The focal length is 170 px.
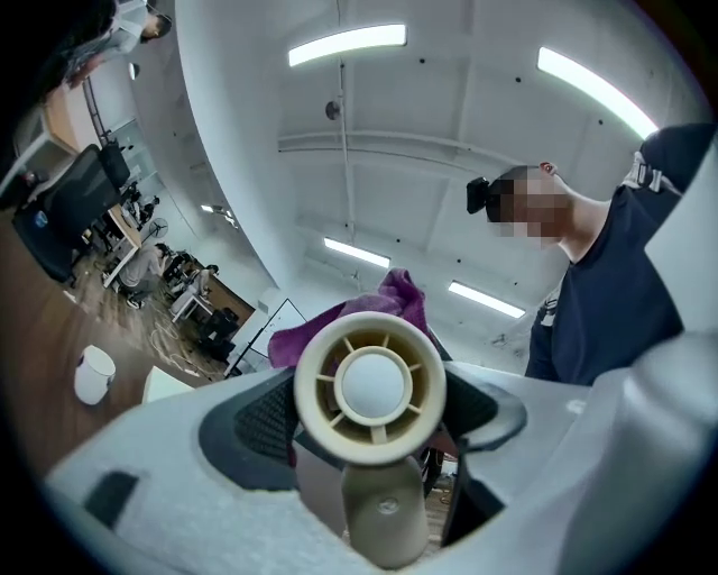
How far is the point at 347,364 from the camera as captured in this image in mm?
86

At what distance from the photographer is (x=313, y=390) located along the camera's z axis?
0.081m

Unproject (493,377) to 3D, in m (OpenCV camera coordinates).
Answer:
(0.069, 0.051, 0.071)

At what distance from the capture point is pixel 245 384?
6.9 cm

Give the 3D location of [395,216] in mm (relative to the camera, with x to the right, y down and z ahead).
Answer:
(505, -1116, 2671)

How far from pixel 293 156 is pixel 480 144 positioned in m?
2.902

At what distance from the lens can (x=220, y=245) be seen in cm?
452.5

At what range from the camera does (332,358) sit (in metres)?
0.096

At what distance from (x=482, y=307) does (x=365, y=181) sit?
308.4cm

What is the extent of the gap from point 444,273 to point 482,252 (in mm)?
725

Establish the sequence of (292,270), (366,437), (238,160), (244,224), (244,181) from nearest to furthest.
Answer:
(366,437), (238,160), (244,181), (244,224), (292,270)

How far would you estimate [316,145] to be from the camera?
2.201 metres

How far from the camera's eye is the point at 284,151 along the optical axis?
2.415 meters

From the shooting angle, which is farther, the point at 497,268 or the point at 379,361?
the point at 497,268

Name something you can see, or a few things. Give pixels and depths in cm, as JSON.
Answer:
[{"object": "little fan", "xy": [371, 386], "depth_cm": 8.2}, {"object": "white ceiling", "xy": [450, 147], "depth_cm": 157.6}]

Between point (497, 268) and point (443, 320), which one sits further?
point (443, 320)

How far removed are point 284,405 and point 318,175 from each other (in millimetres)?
3337

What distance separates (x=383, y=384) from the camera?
0.082 meters
